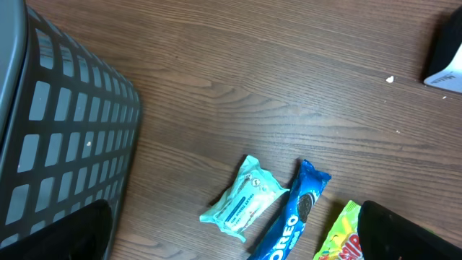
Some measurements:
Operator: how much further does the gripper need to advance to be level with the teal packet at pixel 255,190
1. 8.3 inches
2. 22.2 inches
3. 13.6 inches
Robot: 1
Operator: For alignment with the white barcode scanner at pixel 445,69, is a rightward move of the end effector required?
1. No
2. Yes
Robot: 2
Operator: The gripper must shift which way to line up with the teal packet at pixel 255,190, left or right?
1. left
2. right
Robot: 2
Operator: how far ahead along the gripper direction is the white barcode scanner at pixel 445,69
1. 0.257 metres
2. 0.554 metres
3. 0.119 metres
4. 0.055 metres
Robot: 1
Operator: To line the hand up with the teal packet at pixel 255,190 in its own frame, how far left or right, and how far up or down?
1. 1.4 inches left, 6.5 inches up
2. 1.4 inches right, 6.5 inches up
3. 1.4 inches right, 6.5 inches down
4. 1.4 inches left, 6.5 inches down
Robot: 3
